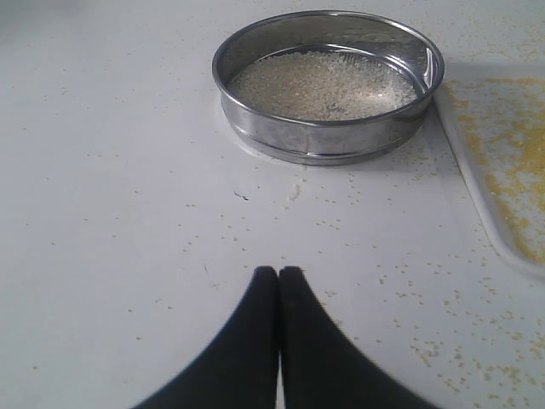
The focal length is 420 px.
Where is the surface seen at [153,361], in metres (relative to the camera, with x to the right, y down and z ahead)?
(-0.066, 0.099, 0.237)

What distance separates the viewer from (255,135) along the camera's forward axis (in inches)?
14.10

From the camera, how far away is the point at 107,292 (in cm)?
27.2

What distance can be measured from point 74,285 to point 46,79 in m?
0.297

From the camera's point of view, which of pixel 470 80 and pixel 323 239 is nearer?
pixel 323 239

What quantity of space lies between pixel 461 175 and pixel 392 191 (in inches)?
2.41

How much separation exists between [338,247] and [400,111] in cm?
12.1

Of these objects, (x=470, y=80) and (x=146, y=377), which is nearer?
(x=146, y=377)

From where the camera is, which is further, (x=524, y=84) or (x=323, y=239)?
(x=524, y=84)

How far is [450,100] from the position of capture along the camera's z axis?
0.412 meters

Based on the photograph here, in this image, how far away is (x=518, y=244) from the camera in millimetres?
291

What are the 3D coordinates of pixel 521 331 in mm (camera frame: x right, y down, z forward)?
(146, 85, 246)

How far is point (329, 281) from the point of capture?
273 millimetres

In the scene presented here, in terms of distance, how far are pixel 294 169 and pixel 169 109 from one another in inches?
6.12

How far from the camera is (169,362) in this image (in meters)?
0.237

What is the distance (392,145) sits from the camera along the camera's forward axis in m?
0.356

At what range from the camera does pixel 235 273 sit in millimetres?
279
